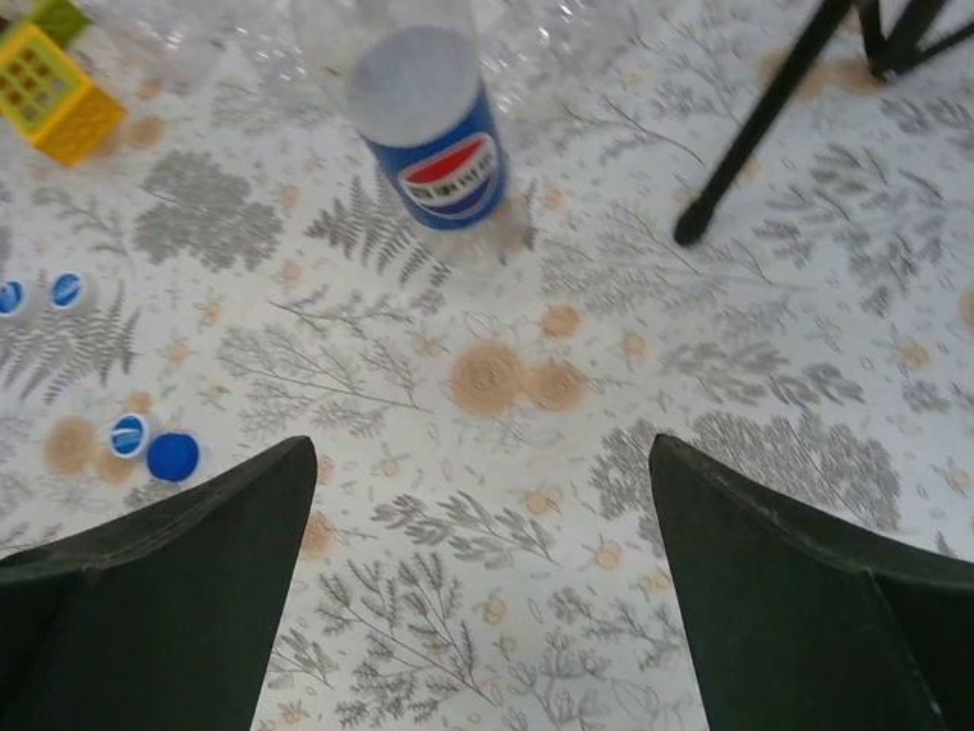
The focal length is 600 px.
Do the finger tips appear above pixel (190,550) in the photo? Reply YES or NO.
YES.

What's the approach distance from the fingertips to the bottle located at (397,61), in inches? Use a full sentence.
Only counting the approach direction, the bottle located at (397,61) is forward of the fingertip plane by 5.3 in.

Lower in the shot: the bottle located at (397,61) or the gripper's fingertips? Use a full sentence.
The gripper's fingertips are lower in the shot.

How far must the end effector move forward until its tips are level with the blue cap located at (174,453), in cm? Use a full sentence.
Looking down the gripper's axis, the fingertips are behind the blue cap located at (174,453) by 12.1 cm.

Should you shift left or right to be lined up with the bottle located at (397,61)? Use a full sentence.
The lateral correction needed for the bottle located at (397,61) is to the left.

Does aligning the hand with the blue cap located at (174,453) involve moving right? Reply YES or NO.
NO

